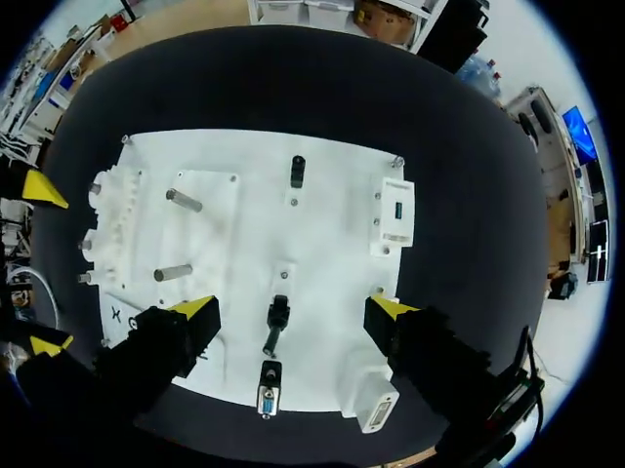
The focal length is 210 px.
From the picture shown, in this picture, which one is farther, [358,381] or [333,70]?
[333,70]

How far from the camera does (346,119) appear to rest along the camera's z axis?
17.4 centimetres

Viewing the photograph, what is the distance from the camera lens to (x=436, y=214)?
16.8 cm

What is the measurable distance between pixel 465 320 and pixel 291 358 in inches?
7.50

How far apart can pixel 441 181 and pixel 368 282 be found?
129 millimetres

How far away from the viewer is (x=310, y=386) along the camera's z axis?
14.1 cm

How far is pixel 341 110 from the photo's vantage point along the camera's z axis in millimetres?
175

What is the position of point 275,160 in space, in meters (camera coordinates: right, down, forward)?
(-0.021, -0.055, 0.160)

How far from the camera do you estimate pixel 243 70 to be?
0.581 feet

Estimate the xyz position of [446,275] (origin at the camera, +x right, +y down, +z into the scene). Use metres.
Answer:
(0.141, 0.046, 0.162)

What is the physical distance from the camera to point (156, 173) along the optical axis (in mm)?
153

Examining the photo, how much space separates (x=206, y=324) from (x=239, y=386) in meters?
0.11

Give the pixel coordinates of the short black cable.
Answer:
(277, 323)

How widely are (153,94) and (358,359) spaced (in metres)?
0.36

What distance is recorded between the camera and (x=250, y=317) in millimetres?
146

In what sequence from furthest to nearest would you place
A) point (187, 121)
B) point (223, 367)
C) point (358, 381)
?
point (187, 121)
point (223, 367)
point (358, 381)

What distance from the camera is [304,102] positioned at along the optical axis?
0.17 m

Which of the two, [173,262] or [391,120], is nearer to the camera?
[173,262]
